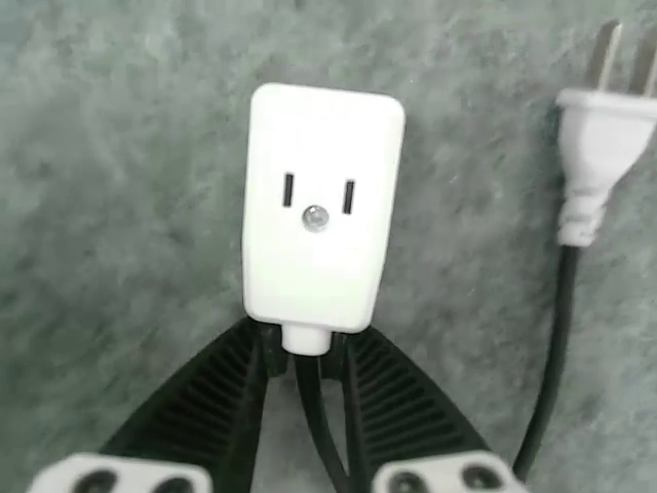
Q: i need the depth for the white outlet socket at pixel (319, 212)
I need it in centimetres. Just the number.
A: 9.6
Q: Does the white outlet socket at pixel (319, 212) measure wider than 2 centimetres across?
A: yes
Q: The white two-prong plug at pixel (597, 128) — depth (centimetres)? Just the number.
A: 11.0
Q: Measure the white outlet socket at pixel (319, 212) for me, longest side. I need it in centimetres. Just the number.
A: 6.0
